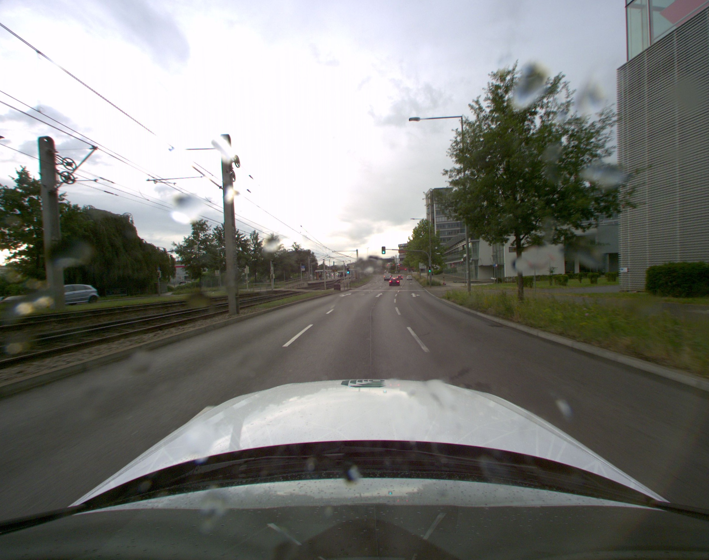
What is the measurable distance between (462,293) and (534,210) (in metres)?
8.57

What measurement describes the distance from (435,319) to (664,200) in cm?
1450

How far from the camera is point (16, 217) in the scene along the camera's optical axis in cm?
2097

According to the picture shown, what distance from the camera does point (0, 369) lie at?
4790mm

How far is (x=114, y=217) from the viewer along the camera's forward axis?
102 feet

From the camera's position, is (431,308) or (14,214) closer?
(431,308)

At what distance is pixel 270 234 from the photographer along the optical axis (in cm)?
7481

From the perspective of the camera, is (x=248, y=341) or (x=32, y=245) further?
(x=32, y=245)

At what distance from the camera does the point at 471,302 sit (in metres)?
13.1

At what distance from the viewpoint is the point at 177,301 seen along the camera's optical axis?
18.2 metres

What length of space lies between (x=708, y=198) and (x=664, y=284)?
5.16 m

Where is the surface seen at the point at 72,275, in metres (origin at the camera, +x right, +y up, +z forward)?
(-27.31, 0.44, 26.37)

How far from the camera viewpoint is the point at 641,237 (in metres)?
14.5

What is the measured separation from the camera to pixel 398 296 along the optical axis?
22.9 metres

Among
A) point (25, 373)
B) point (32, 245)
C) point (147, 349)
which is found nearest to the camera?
point (25, 373)

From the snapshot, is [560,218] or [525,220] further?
[525,220]

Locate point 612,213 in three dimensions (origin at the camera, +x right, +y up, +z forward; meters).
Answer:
(8.25, 2.09, 8.33)

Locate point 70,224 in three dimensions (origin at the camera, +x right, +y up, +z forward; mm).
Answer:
(-24645, 4789, 23575)

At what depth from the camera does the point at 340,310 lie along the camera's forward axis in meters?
13.2

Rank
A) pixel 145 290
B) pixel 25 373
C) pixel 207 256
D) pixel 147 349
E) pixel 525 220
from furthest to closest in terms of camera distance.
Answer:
pixel 207 256 → pixel 145 290 → pixel 525 220 → pixel 147 349 → pixel 25 373

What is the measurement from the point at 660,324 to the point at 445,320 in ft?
17.6

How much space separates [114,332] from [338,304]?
33.4 feet

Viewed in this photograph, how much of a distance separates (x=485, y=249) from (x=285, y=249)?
52551mm
